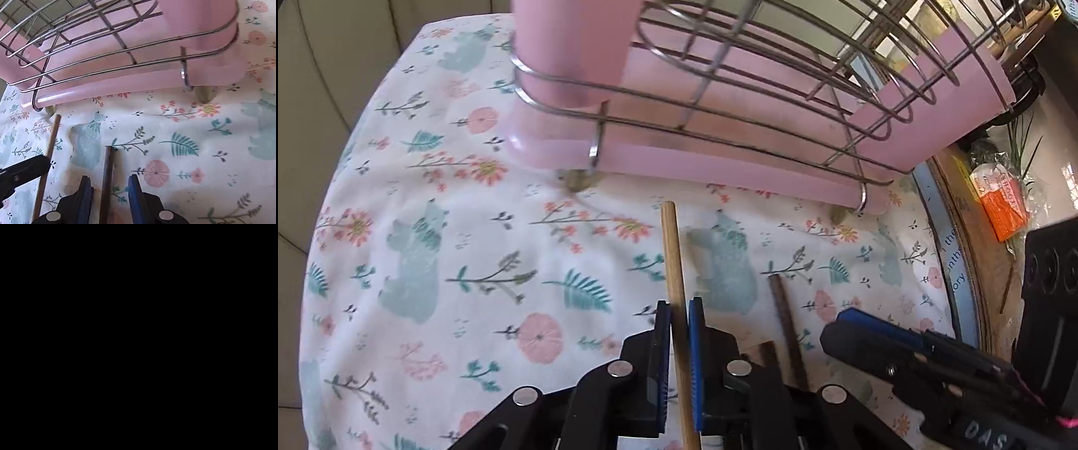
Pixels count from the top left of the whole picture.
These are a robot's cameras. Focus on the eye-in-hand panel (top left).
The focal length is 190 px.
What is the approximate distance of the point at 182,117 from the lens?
0.157 meters

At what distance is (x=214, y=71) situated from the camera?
128 mm

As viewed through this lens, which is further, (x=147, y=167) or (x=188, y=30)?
(x=147, y=167)

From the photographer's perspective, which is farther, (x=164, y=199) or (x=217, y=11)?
(x=164, y=199)

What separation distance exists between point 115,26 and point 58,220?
0.184 metres

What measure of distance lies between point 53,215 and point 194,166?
0.101 metres

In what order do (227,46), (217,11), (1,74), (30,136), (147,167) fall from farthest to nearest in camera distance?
(30,136) → (1,74) → (147,167) → (227,46) → (217,11)

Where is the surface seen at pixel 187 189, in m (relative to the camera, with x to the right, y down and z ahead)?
(0.037, 0.054, 0.123)

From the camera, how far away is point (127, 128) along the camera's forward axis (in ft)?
0.550

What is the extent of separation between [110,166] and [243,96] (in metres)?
0.129

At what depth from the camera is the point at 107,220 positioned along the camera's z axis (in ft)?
0.430

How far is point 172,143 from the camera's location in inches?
5.78

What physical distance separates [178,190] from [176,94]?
83 mm

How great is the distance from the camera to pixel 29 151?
0.690ft

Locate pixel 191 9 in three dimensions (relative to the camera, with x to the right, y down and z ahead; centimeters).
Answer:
(3.4, -6.1, 9.7)

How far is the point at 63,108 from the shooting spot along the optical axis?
0.220 m

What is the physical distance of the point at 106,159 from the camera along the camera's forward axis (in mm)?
157
